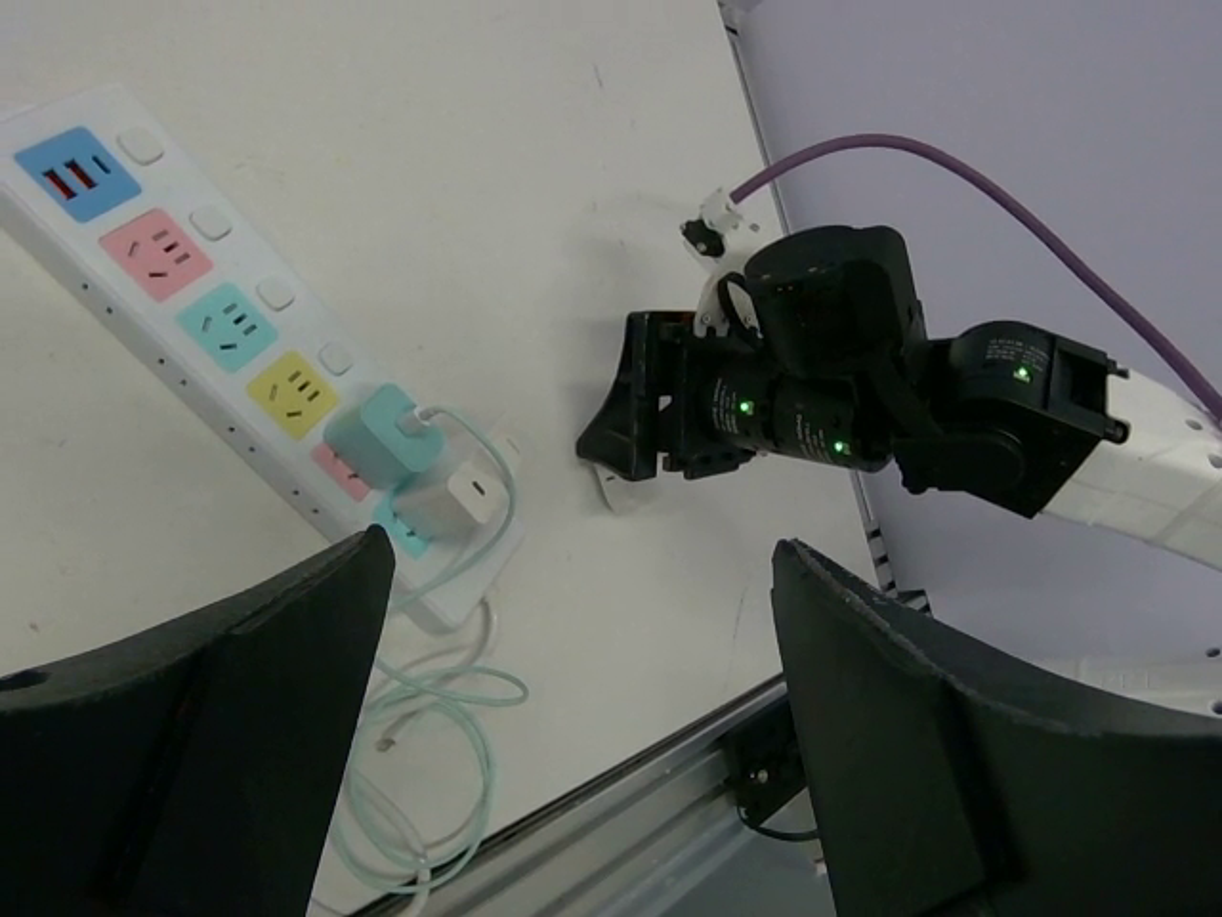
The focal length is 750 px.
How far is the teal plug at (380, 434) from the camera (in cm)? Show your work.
Real span: about 4.1 cm
Edge pixels: (356, 408), (417, 473)
Apparent span = sqrt((417 - 356)^2 + (473 - 408)^2) = 89 px
Depth = focal length * real span / apparent span = 750 * 4.1 / 89 = 34.6 cm
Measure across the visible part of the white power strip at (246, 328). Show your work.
Real span: about 8.0 cm
Edge pixels: (180, 395), (297, 278)
Apparent span = sqrt((297 - 180)^2 + (395 - 278)^2) = 165 px
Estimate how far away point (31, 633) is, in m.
0.29
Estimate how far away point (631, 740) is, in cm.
49.7
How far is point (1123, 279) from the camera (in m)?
0.66
